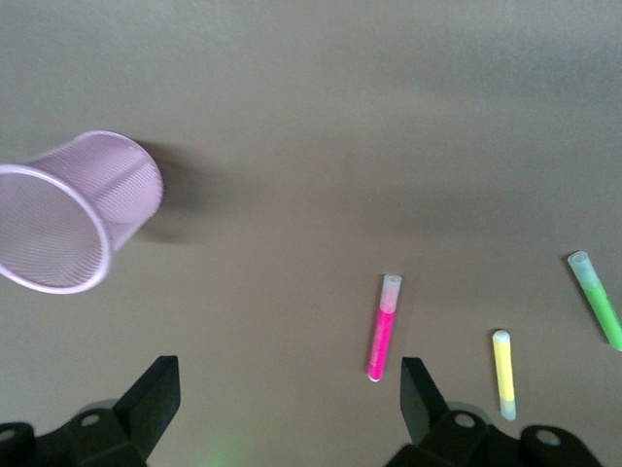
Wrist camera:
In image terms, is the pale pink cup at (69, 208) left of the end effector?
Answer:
yes
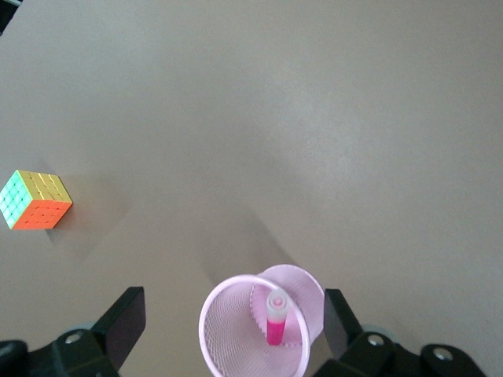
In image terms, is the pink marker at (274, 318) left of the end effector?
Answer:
no
